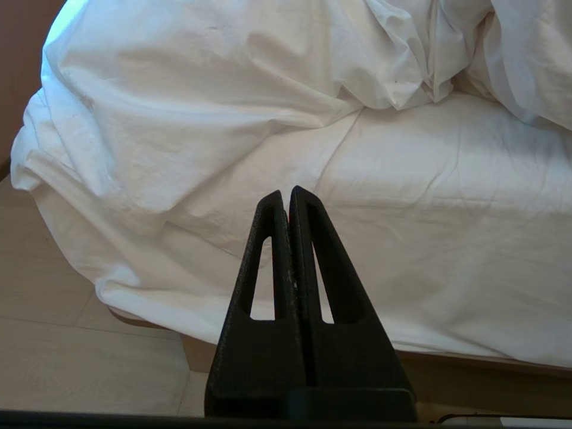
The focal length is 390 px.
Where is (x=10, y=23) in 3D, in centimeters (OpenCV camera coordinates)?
(-96.4, -67.0, 128.7)

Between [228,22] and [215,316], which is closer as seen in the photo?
[228,22]

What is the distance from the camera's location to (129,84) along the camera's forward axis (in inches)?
15.51

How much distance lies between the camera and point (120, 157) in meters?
0.392

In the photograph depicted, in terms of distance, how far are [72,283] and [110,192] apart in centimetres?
68.6

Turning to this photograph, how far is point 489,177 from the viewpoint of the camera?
1.317 ft

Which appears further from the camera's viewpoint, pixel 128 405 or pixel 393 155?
pixel 128 405

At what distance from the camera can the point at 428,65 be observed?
1.349 ft

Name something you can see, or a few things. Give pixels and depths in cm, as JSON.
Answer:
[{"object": "bed", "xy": [466, 286], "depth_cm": 46.1}]

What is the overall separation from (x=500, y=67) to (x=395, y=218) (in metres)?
0.176

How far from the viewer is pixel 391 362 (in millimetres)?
77

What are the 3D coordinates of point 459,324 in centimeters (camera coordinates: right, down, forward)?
(21.0, 13.5, 49.3)

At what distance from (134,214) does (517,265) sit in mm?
415

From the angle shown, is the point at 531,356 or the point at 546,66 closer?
the point at 546,66

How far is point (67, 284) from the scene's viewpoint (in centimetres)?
95.3

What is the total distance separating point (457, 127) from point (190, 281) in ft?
1.223

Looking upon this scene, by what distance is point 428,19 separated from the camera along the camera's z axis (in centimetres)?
39.3

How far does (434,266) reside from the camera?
1.490 ft
